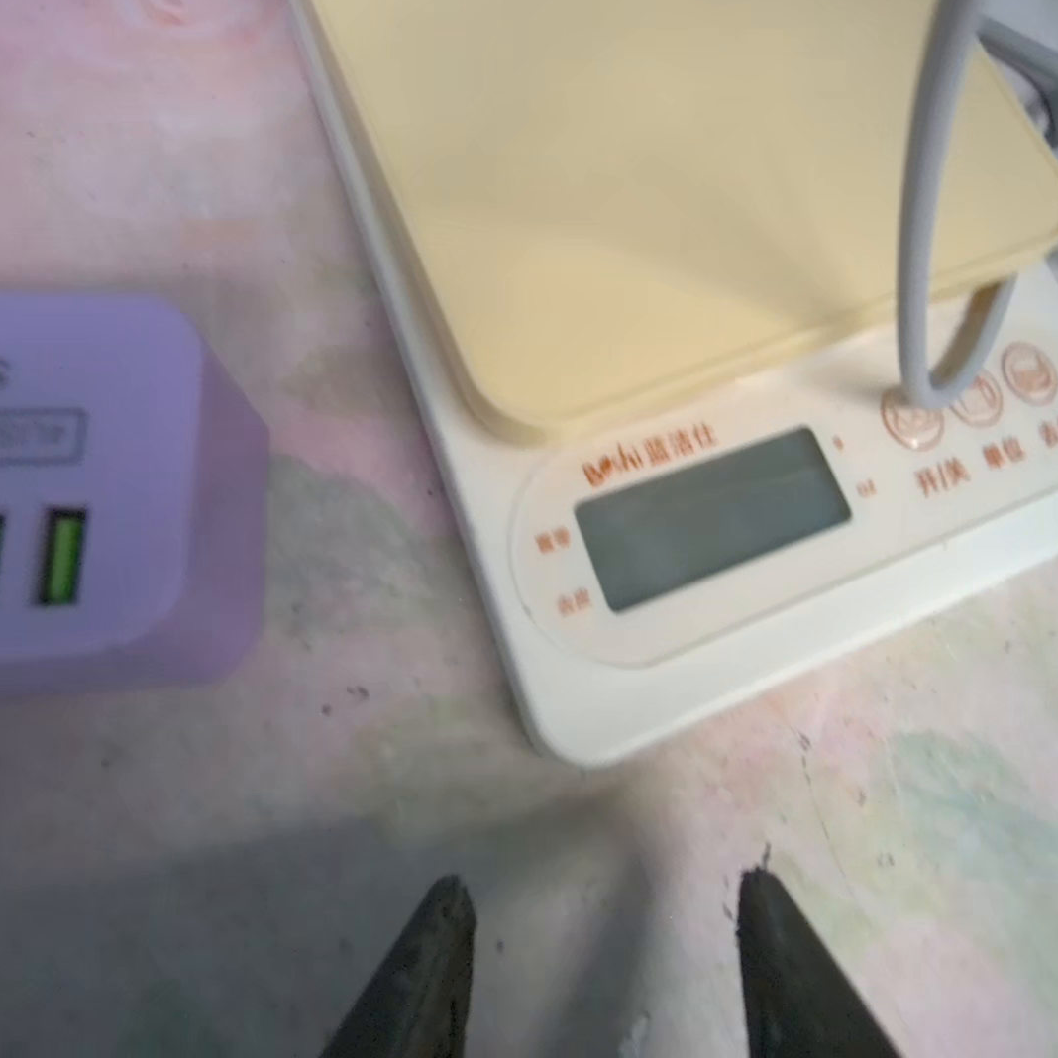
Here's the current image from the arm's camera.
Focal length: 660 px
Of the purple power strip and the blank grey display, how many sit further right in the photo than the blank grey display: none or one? none
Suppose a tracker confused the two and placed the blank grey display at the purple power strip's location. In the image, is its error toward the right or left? left
